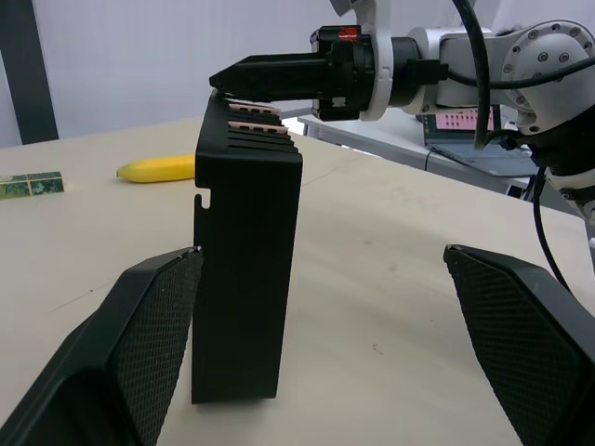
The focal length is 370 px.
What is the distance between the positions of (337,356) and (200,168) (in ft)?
0.629

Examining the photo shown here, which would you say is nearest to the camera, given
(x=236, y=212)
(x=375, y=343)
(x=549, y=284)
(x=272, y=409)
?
(x=549, y=284)

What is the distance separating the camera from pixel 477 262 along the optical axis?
8.6 cm

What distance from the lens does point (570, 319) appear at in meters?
0.062

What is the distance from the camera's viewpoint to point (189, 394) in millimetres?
234

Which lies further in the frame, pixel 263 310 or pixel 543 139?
pixel 543 139

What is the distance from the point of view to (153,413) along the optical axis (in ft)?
0.228

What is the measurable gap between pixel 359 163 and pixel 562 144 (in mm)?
478

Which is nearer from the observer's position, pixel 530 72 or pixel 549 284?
pixel 549 284

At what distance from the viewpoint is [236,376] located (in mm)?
209

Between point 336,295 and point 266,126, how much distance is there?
0.652 ft

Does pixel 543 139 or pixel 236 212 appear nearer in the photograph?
pixel 236 212

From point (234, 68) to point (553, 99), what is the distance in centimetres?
21.7

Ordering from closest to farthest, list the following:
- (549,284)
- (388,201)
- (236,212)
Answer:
(549,284), (236,212), (388,201)

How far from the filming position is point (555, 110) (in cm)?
25.2

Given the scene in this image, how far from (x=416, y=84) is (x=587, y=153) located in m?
0.133

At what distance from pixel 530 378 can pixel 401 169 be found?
2.318ft

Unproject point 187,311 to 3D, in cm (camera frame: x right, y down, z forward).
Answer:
(-2.8, 2.2, 9.2)

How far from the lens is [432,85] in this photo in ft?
0.856

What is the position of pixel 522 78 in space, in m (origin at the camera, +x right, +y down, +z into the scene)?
(0.154, -0.099, 0.246)

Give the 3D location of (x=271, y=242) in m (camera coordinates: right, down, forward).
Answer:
(-0.012, 0.009, 0.174)

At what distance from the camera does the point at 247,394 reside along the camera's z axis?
21.8cm

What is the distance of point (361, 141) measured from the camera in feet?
3.634
